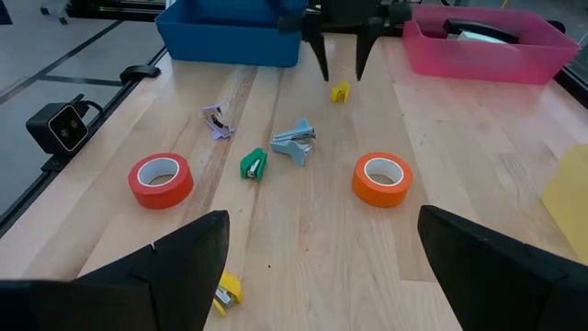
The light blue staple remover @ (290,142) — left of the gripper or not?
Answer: Yes.
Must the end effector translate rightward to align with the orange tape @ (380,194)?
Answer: Yes.
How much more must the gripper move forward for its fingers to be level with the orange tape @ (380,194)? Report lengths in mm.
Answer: 180
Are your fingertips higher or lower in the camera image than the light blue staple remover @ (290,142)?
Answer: Lower.
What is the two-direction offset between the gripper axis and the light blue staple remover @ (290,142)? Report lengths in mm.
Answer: 17 left and 41 down
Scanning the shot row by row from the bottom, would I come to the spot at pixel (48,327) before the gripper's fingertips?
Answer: Yes.
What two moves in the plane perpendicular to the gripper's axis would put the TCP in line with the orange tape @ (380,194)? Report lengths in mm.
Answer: 77 right and 78 down
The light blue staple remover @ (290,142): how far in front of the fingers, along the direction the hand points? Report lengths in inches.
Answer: 9.5
